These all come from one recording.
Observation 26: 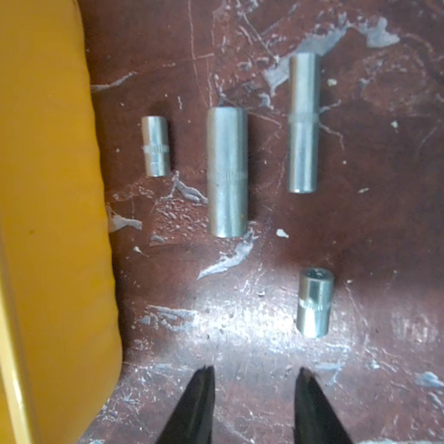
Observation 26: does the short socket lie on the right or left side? Right.
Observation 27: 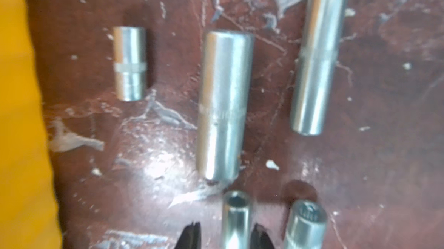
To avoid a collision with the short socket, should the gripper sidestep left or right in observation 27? Left.
